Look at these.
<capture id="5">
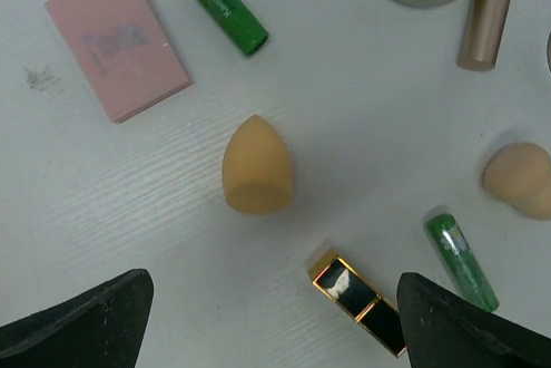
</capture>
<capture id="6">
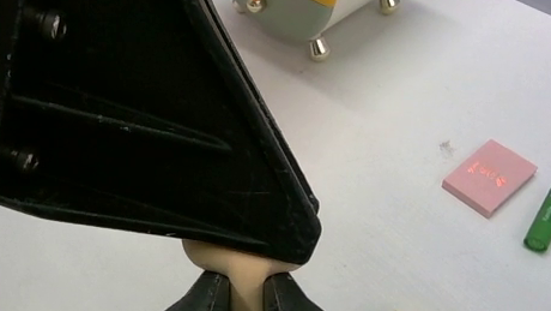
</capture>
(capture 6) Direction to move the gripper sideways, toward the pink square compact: right.
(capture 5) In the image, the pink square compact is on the left.
